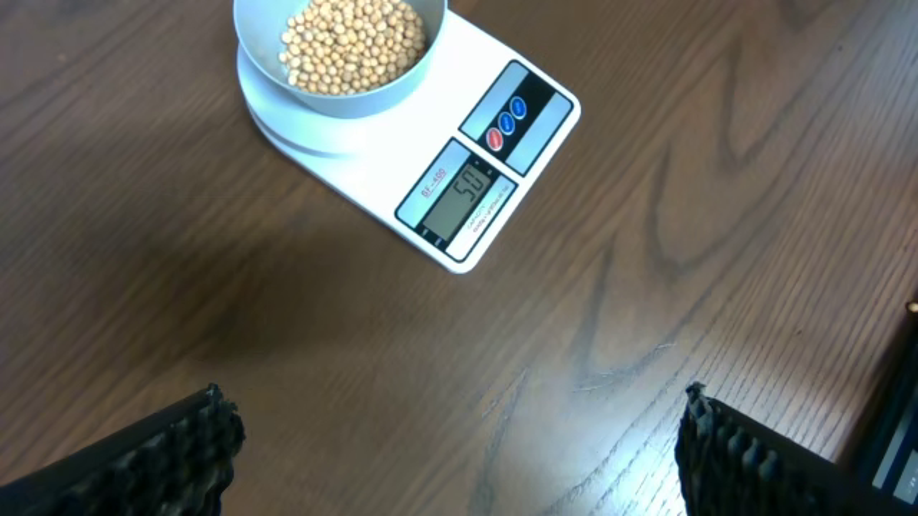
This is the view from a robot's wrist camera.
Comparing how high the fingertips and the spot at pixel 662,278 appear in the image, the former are lower.
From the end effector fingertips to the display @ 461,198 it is 0.22 metres.
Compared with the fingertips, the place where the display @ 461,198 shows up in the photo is higher.
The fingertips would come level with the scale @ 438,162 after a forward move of 0.23 metres.
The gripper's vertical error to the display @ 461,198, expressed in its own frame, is 0.03 metres down.
